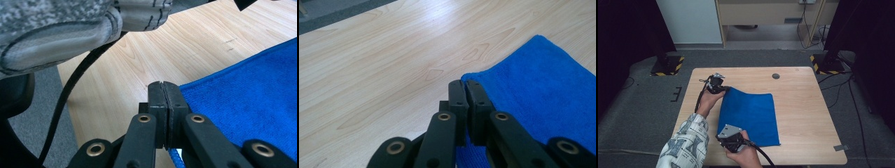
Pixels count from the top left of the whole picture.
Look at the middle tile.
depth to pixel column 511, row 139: 6 cm
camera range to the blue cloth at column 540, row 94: 23 cm
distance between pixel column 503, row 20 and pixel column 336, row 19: 121 cm
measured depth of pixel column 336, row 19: 106 cm
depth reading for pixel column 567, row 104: 22 cm
